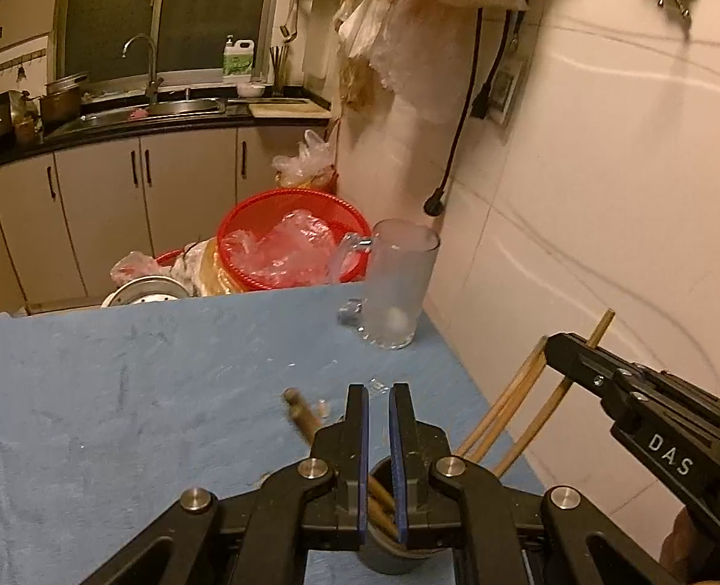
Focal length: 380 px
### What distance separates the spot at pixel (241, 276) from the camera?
67.8 cm

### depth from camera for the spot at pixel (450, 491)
7.2 cm

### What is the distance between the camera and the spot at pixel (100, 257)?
126.8 cm

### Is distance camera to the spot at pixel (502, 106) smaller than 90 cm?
Yes

